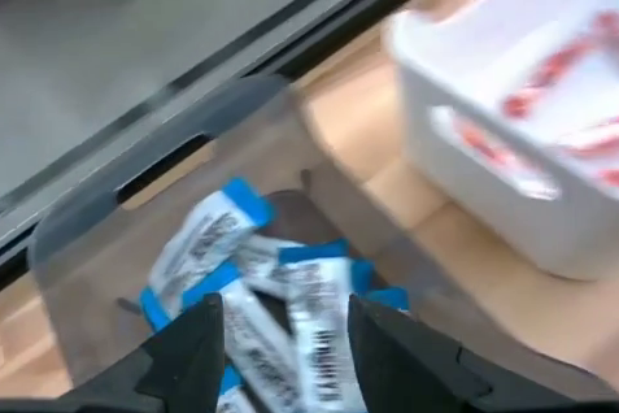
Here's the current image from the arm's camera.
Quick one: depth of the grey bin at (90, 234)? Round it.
21 centimeters

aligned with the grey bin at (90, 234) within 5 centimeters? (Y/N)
N

